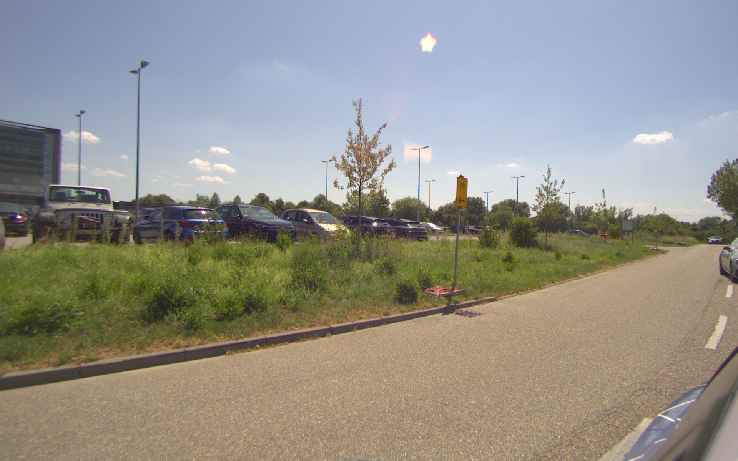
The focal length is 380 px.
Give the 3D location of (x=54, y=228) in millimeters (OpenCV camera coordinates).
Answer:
(-7125, 49, 8768)

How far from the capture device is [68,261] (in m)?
7.41

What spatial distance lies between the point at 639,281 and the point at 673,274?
301 centimetres

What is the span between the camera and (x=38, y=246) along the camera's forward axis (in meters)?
8.43

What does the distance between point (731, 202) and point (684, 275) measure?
50734 millimetres

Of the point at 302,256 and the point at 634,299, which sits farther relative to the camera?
the point at 634,299

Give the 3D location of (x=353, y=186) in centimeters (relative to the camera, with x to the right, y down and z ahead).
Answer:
(-32, -116, 1148)

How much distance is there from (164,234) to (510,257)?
11846mm

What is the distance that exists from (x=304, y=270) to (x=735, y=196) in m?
64.5

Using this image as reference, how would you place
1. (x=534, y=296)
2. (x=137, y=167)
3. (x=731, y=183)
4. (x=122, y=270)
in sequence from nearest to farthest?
1. (x=122, y=270)
2. (x=534, y=296)
3. (x=137, y=167)
4. (x=731, y=183)

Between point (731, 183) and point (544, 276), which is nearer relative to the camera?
point (544, 276)

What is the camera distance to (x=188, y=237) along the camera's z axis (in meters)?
11.3

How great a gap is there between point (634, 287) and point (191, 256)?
37.4 feet

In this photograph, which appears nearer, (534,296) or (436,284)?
(436,284)

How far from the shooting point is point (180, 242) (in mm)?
10882

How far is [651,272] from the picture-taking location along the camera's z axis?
569 inches

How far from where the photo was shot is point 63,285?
600cm

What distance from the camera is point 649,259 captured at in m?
21.0

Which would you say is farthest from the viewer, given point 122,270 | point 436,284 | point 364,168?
point 364,168

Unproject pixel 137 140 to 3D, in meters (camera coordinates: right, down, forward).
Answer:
(-14.28, -5.17, 24.09)

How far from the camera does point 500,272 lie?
36.0 feet

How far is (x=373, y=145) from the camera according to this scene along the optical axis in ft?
36.3

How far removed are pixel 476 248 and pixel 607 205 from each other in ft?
75.0
